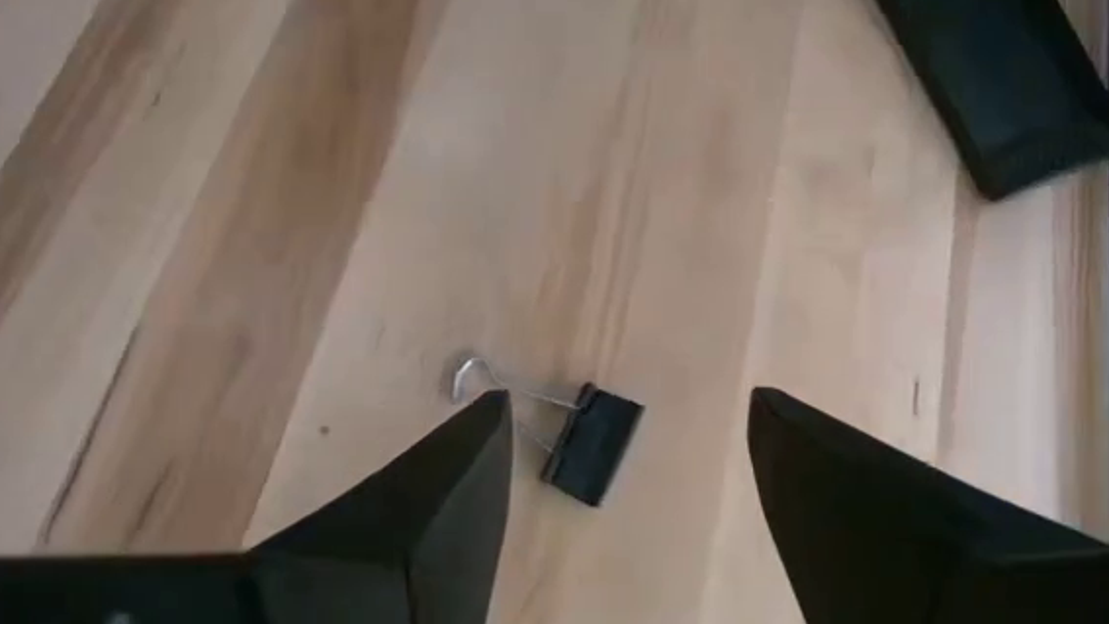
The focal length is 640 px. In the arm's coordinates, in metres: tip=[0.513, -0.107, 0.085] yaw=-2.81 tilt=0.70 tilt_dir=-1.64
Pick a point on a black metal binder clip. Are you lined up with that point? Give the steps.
Black metal binder clip: pixel (587, 450)
Going straight down, the gripper lands at: (520, 441)
Error right in the image ~ 0.017 m
Error up in the image ~ -0.003 m
Image right, in the arm's axes = (cos(yaw), sin(yaw)) = (cos(-2.81), sin(-2.81)) = (-0.946, -0.326)
Image up, in the arm's axes = (-sin(yaw), cos(yaw)) = (0.326, -0.946)
Move = error right * image right + error up * image up = 0.017 * (-0.946, -0.326) + (-0.003) * (0.326, -0.946) = (-0.017, -0.003) m
Target = tip + move = (0.513, -0.107) + (-0.017, -0.003) = (0.496, -0.110) m
Distance to move = sqrt((-0.017)**2 + (-0.003)**2) = 0.017 m
Lined up (within 0.02 m)? 0.017 < 0.02, so yes
